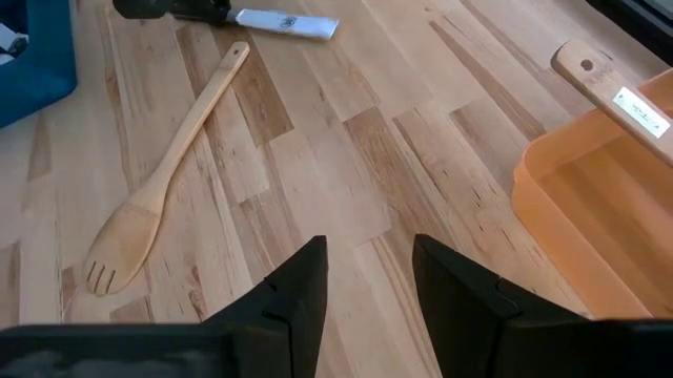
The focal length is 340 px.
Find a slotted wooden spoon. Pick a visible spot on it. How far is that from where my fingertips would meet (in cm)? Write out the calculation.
Where the fingertips would meet: pixel (377, 245), depth ≈ 10.9 cm
Slotted wooden spoon: pixel (124, 237), depth ≈ 32.1 cm
Forward = object depth − fingertip depth = 32.1 − 10.9 = 21.2 cm
Right of the fingertips ≈ -21.9 cm
Down from the fingertips ≈ 2.9 cm
Distance = √(forward² + right² + down²) = √(21.2² + (-21.9)² + 2.9²) = 30.6 cm
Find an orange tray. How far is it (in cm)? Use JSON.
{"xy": [592, 195], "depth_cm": 26.5}
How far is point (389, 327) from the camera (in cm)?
25.5
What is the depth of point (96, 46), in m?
0.462
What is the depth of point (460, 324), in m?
0.073
